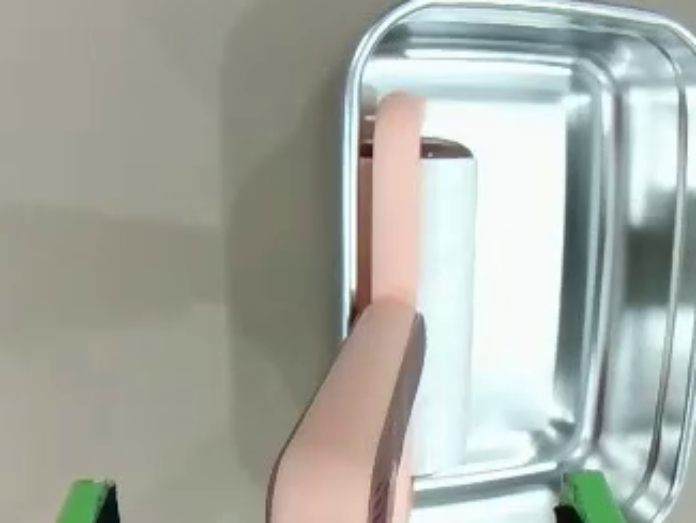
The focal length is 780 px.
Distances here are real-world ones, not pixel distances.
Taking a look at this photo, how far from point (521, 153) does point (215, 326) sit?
0.411 feet

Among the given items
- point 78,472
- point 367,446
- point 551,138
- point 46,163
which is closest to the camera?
point 367,446

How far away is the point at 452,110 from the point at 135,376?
143mm

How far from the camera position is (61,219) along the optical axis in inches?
9.51

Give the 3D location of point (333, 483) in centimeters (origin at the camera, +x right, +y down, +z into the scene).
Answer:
(-0.2, 3.3, 11.3)

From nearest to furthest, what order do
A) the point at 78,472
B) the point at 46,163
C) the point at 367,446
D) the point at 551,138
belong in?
the point at 367,446 → the point at 46,163 → the point at 78,472 → the point at 551,138

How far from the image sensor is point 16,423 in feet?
0.817

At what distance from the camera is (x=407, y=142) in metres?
0.204

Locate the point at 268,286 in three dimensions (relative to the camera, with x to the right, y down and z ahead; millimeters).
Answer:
(-27, 8, 263)

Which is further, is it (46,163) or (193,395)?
(193,395)

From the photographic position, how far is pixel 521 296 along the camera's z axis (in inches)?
11.30

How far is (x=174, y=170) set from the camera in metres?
0.248

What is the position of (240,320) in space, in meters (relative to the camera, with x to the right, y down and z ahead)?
(-0.036, 0.020, 0.263)

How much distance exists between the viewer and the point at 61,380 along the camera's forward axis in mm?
251

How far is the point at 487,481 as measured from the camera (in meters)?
0.290

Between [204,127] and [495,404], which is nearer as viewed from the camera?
[204,127]

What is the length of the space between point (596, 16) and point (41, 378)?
0.213 m

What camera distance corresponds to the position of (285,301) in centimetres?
26.5

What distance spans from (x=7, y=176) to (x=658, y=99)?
0.221m

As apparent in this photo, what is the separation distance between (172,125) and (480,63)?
108 millimetres

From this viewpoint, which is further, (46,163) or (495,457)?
(495,457)

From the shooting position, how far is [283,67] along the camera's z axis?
0.824 feet

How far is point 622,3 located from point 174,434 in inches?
9.10
